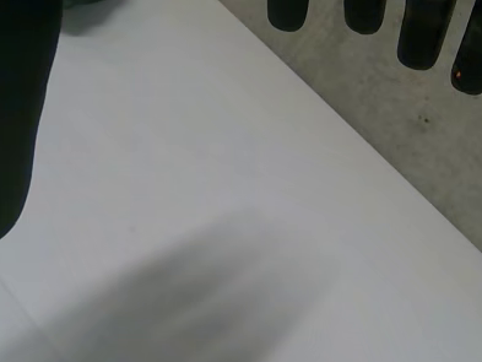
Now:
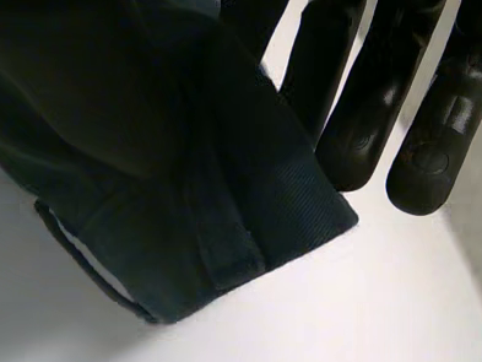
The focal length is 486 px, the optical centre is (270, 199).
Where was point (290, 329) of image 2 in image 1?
out of view
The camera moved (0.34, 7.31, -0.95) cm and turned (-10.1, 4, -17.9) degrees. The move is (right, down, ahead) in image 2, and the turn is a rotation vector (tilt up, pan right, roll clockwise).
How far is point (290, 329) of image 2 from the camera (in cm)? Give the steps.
Match in image 1: out of view, so can't triangulate
Depth by eye ≈ 35.8 cm
